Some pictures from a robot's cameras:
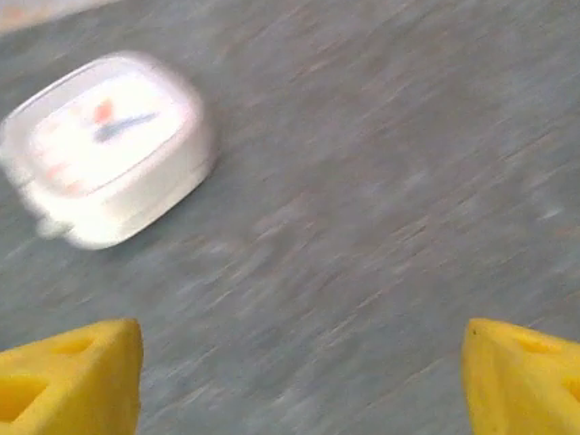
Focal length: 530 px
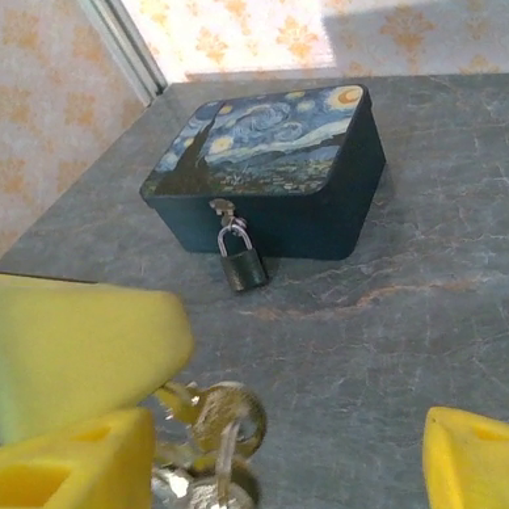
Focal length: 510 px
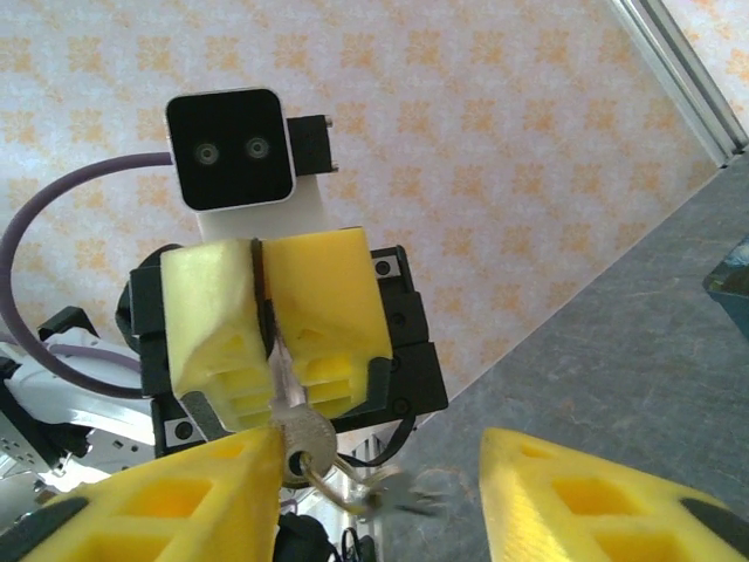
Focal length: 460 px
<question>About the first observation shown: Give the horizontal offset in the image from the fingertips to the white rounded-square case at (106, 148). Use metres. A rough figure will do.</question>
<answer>0.10 meters to the left.</answer>
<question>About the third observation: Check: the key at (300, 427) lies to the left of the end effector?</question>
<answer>Yes.</answer>
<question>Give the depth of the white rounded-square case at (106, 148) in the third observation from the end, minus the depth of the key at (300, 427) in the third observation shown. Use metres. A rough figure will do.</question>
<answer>0.14 meters.</answer>
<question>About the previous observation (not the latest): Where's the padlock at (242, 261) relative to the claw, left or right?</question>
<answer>Left.</answer>
